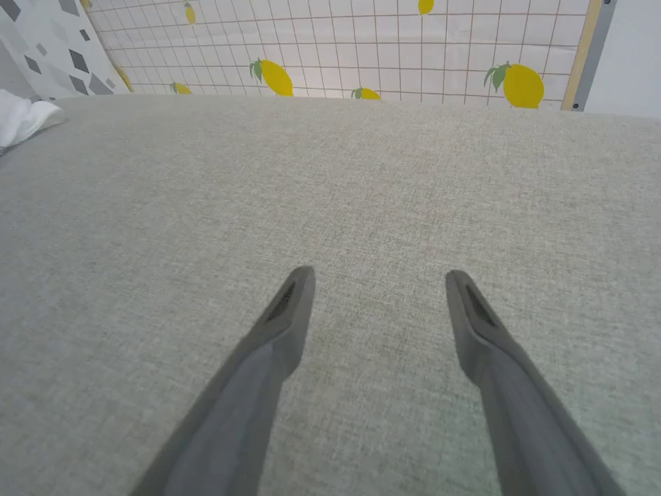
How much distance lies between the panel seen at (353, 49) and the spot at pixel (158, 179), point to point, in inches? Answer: approximately 26.9 in
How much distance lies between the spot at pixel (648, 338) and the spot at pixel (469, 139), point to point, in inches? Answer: approximately 5.8 in
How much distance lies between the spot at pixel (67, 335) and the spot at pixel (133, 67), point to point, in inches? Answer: approximately 47.5 in
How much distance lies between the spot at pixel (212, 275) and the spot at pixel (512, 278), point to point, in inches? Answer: approximately 4.7 in
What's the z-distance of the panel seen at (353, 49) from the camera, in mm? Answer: approximately 751 mm
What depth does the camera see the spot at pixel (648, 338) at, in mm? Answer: approximately 97 mm
